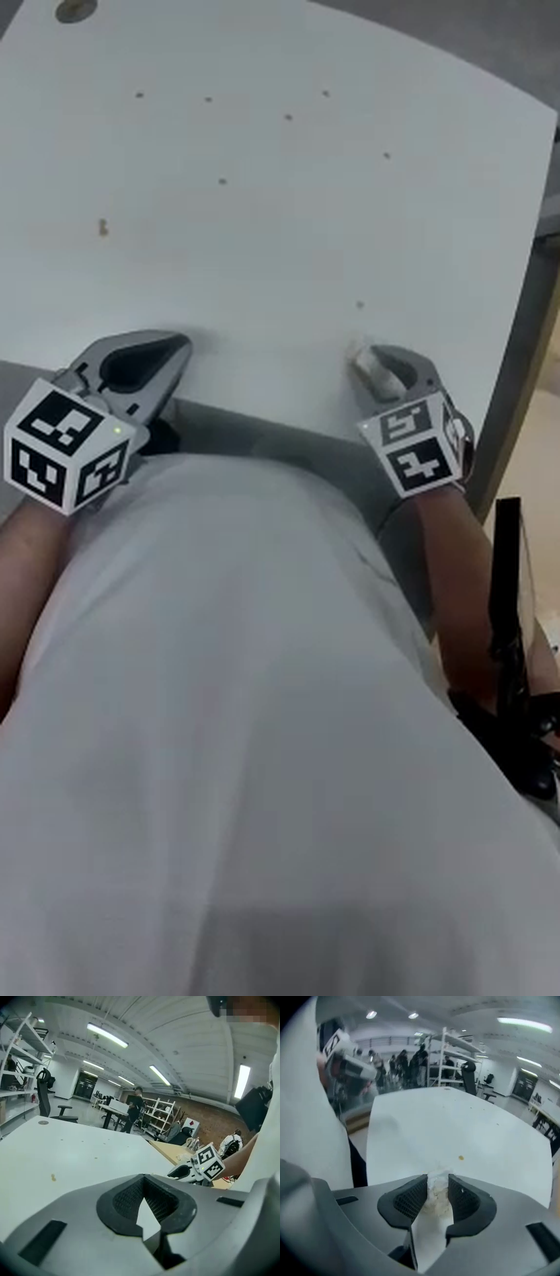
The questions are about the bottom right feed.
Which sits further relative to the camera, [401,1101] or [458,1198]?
[401,1101]

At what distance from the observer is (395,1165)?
0.148 metres

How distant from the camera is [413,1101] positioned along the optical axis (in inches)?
14.79

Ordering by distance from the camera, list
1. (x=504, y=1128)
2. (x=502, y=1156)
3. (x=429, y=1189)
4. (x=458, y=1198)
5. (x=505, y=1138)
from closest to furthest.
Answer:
(x=458, y=1198) → (x=429, y=1189) → (x=502, y=1156) → (x=505, y=1138) → (x=504, y=1128)

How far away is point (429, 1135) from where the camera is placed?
0.653 ft

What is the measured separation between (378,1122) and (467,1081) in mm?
1290

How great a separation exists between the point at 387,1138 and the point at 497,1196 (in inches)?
9.83

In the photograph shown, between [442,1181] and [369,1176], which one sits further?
[369,1176]

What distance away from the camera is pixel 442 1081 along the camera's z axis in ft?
6.336

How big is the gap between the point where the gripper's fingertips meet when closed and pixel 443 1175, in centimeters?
1.6

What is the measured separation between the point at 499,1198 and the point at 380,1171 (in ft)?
0.674

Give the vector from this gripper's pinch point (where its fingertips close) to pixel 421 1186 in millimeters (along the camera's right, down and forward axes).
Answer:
(-15, 8, -15)

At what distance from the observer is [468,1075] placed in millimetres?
933

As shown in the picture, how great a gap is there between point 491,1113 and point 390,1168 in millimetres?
401

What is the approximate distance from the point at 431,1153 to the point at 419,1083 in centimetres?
333.2

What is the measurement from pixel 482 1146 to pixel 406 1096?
0.449 m

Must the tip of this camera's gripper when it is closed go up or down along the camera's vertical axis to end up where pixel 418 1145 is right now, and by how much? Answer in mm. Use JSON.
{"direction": "up", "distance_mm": 33}

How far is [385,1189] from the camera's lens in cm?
12.7

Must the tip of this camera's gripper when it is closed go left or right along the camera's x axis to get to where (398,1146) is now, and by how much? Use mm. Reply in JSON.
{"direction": "left", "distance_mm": 62}

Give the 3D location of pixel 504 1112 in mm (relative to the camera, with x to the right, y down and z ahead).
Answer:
(414, -123, 273)

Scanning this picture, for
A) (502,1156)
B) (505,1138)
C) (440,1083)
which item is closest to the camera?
(502,1156)

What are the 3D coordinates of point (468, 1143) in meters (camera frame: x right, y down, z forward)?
(0.107, 0.018, 0.164)

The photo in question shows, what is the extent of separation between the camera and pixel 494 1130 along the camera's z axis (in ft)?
0.609

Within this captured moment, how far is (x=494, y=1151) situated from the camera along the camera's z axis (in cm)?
13.7

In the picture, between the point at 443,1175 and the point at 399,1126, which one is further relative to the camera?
the point at 399,1126

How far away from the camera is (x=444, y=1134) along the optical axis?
19.5cm

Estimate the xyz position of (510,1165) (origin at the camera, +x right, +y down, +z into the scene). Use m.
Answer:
(0.182, 0.063, 0.103)
